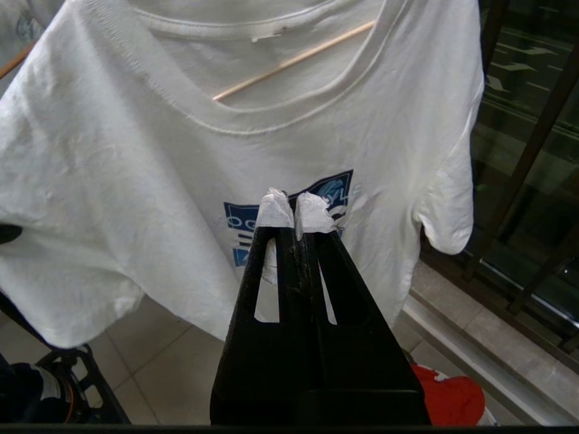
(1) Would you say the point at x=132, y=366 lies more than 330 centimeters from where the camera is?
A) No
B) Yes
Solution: A)
